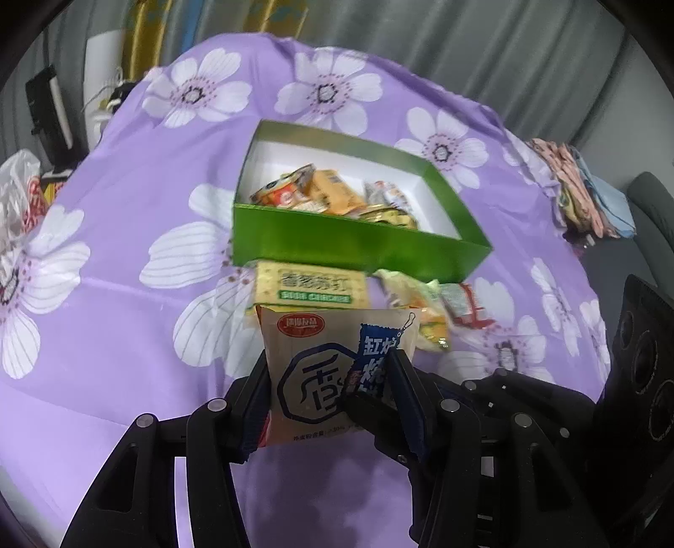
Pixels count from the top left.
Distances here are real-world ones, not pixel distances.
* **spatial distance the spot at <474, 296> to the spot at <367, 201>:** 0.179 m
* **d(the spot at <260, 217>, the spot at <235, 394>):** 0.136 m
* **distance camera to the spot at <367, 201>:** 0.321 m
